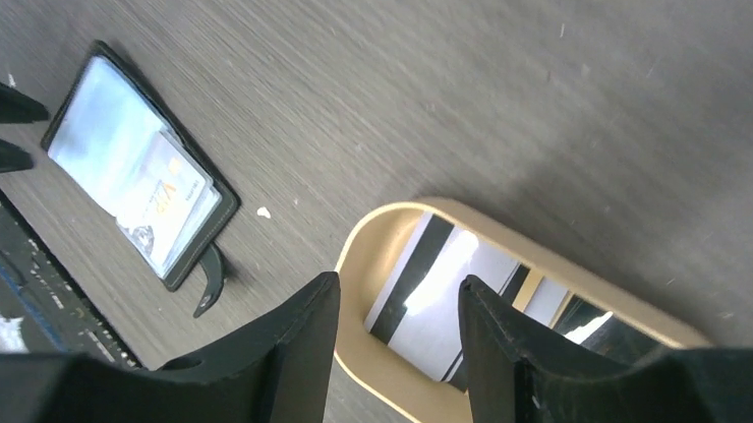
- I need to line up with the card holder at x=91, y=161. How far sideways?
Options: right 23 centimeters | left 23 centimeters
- left 23 centimeters
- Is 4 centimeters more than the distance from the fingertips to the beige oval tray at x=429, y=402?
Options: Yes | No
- No
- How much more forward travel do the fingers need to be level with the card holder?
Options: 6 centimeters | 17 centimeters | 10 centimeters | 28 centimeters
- 17 centimeters
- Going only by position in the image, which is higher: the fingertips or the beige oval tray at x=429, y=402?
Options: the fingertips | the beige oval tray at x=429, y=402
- the fingertips
